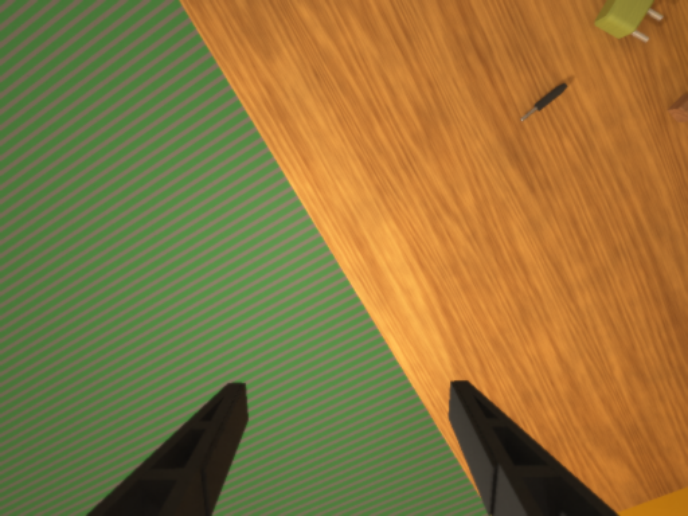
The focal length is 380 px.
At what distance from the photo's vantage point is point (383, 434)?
133.7 centimetres

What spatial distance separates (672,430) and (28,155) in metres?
1.57

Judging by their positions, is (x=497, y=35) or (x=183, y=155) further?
(x=183, y=155)

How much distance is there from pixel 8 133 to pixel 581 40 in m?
1.43

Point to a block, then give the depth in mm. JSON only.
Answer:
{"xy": [680, 109], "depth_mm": 355}

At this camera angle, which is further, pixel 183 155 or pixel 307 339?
pixel 307 339

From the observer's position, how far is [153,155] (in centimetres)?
111.5

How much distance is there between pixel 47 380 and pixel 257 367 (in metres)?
0.75

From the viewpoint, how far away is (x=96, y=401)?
4.440 ft

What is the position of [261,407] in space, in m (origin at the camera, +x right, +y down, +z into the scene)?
(-0.286, 0.519, 1.330)

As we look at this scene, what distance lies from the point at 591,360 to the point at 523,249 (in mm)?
162

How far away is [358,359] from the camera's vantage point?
49.72 inches

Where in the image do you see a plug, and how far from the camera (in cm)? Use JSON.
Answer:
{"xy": [546, 100], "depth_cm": 36.5}

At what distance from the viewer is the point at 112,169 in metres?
1.13

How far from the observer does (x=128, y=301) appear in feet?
4.08

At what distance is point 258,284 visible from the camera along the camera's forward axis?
1.21m

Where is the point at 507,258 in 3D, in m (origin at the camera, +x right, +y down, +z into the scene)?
(0.177, 0.001, 0.417)

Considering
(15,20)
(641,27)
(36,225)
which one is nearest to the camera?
(641,27)

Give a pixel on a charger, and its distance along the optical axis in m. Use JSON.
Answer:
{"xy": [625, 18], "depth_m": 0.331}

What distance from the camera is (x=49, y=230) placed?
1191mm
